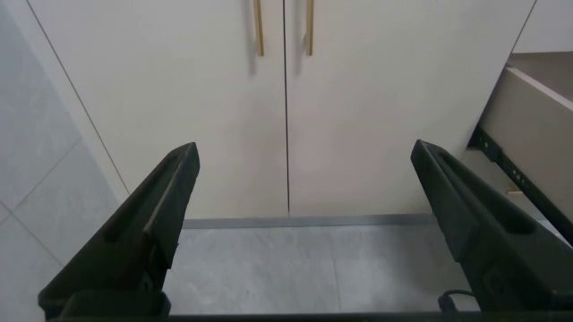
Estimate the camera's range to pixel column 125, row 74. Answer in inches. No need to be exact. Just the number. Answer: 21
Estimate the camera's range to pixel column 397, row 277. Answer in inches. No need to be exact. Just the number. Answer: 31
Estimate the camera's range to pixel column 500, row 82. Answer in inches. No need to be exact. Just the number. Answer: 22
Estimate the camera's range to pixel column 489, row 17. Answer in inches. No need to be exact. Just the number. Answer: 19
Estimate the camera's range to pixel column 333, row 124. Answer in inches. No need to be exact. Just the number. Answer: 24
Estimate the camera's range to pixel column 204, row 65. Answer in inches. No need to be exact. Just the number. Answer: 21
